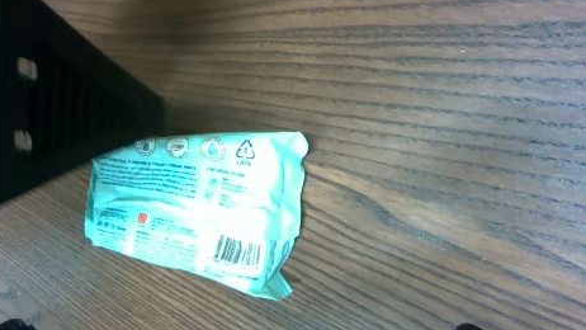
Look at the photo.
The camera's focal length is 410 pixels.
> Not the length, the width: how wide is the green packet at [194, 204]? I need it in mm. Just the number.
72
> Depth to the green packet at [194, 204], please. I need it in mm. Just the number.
213
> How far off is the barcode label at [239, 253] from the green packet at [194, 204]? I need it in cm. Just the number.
3.4
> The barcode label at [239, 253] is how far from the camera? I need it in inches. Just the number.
8.1
